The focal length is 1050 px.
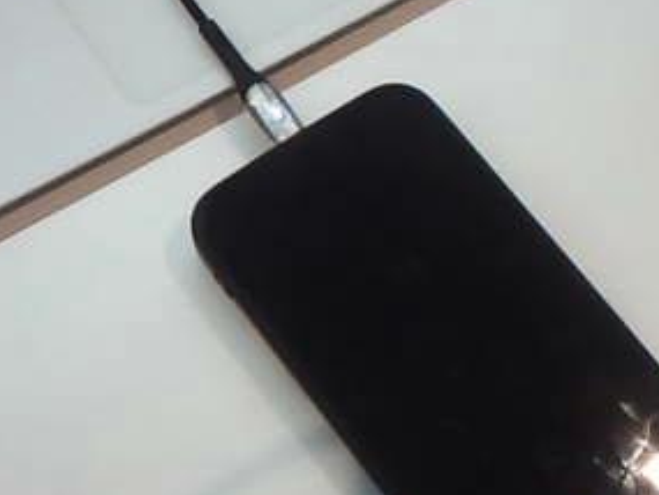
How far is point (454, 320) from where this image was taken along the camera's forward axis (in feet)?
0.91

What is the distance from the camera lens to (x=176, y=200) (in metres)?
0.30

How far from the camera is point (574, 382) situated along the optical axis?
0.27 m

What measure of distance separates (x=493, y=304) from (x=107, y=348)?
0.10 meters

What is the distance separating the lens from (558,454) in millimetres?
266

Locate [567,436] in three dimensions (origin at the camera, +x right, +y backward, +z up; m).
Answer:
(0.062, -0.268, -0.049)

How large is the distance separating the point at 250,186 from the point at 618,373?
4.37 inches

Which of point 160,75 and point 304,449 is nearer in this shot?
point 304,449

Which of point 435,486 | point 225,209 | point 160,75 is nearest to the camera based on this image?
point 435,486

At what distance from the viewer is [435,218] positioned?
0.943 feet

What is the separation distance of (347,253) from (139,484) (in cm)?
8.1

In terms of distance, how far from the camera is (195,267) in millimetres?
292

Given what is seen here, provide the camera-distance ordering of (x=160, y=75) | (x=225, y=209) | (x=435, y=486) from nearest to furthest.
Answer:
(x=435, y=486), (x=225, y=209), (x=160, y=75)

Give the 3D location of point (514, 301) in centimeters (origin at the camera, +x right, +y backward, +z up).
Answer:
(5.0, -28.0, -1.5)

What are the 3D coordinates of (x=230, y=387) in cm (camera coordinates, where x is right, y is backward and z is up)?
(-2.6, -28.0, -3.7)

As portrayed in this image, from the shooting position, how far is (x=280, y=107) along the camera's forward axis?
29.9 cm

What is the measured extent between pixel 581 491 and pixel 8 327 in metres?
0.16

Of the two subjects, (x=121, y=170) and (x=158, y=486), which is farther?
(x=121, y=170)

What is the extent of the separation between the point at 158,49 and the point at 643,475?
180 millimetres

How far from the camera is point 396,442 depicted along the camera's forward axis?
264 mm

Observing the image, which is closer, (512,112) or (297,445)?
(297,445)

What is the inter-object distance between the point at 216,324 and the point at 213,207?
1.26 inches

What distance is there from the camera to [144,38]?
1.018 ft
